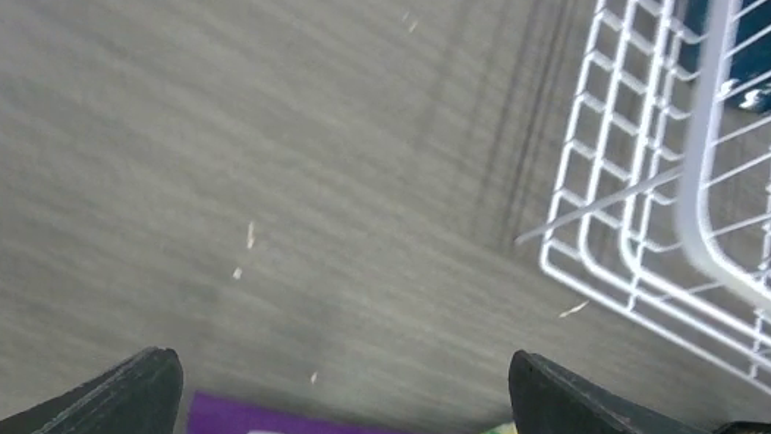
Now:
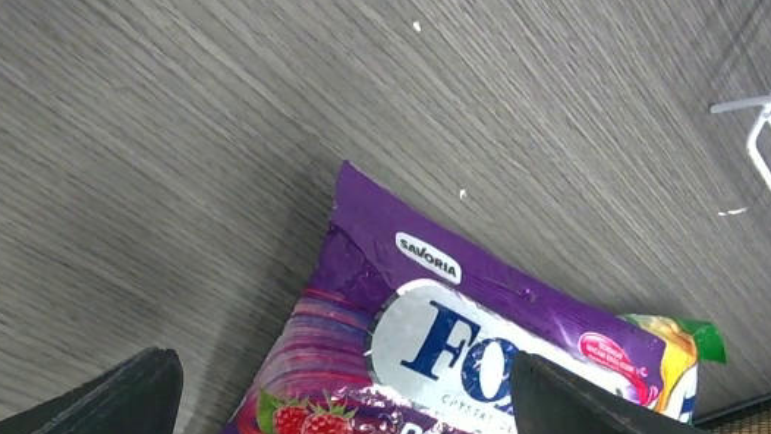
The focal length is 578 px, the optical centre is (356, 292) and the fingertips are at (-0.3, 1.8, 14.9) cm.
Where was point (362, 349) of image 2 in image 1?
out of view
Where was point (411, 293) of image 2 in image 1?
out of view
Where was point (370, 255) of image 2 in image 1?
out of view
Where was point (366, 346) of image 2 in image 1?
out of view
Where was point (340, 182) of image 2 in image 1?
[192, 411]
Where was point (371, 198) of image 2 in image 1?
[221, 414]
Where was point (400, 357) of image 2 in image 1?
out of view
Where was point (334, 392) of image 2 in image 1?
out of view
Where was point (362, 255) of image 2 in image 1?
out of view
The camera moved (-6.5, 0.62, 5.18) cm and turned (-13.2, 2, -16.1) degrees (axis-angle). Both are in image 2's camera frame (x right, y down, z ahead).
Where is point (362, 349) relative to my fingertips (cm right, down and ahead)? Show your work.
In image 1: out of view, so can't triangulate
Estimated depth ~ 15.1 cm
Right of the camera = (x - centre x) * depth / focal length = (362 - 356) * 15.1 / 578 = 0.2 cm
Down from the camera = (y - centre y) * depth / focal length = (349 - 292) * 15.1 / 578 = 1.5 cm
Offset = (right, down, depth) - fingertips = (0.2, 1.5, 15.1) - (-0.3, 1.8, 14.9) = (0.5, -0.3, 0.2) cm
Is that point where the fingertips would close? yes
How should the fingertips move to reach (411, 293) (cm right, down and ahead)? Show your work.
In image 1: out of view, so can't triangulate
Estimated depth ~ 15.2 cm
Right of the camera = (x - centre x) * depth / focal length = (411 - 356) * 15.2 / 578 = 1.4 cm
Down from the camera = (y - centre y) * depth / focal length = (293 - 292) * 15.2 / 578 = 0.0 cm
Offset = (right, down, depth) - fingertips = (1.4, 0.0, 15.2) - (-0.3, 1.8, 14.9) = (1.7, -1.8, 0.3) cm
Is that point where the fingertips would close? no
